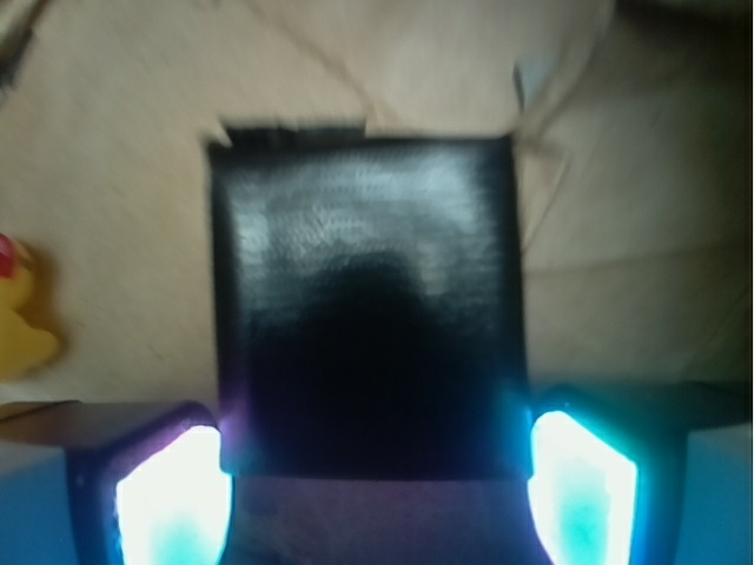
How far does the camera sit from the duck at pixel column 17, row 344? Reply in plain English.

Roughly 0.075 meters.

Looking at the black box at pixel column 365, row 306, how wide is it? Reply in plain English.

About 0.061 meters.

